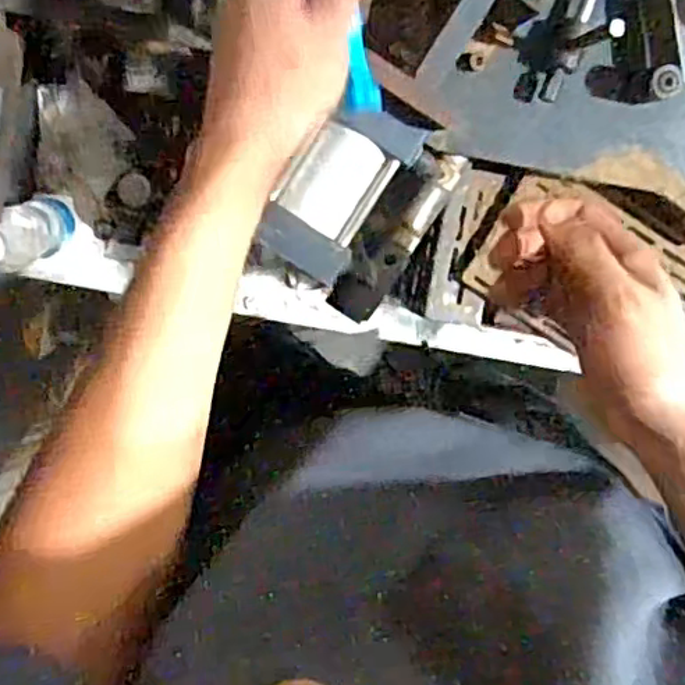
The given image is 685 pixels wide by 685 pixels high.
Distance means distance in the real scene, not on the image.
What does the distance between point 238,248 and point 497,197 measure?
302 mm

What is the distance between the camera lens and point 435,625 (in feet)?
1.040

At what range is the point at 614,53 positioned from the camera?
56.8 centimetres

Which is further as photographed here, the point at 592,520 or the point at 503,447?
the point at 503,447

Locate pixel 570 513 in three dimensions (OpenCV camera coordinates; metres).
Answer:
(0.103, 0.077, 0.372)

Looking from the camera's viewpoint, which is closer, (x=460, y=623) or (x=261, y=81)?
(x=460, y=623)

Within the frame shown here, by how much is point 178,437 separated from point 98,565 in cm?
7.2

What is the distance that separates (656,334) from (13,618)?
1.090 ft

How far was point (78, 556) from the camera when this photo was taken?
36.1 cm

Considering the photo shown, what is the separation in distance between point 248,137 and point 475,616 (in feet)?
0.797

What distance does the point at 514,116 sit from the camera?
1.827ft

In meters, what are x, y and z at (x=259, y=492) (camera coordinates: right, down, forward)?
(-0.042, 0.073, 0.393)

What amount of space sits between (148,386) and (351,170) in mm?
208

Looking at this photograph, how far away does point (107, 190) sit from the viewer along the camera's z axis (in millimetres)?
783

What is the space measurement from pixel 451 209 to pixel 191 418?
1.074 feet

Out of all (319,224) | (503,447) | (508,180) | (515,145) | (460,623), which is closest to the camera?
(460,623)

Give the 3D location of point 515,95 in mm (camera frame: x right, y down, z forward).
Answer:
(122, -177, 553)

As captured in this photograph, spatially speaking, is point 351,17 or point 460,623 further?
point 351,17

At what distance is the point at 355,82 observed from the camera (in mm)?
409

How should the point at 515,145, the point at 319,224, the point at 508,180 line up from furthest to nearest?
the point at 508,180
the point at 515,145
the point at 319,224

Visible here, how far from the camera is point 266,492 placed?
39.2 cm

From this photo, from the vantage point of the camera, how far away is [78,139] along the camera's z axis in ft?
2.571

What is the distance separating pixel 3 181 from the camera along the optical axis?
29.21 inches
